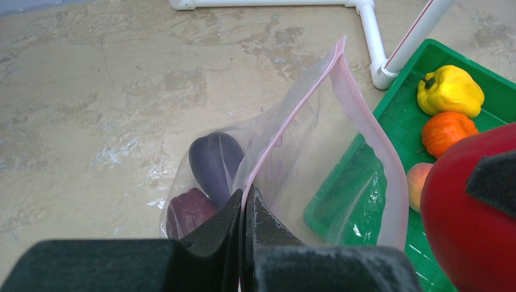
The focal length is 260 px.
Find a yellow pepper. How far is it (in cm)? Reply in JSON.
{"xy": [450, 92], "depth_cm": 38.7}
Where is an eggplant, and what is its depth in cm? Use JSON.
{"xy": [215, 152], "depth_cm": 34.3}
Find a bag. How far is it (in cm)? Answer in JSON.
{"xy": [312, 152], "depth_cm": 42.2}
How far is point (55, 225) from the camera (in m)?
0.377
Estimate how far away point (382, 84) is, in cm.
44.1
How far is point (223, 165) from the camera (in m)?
0.338
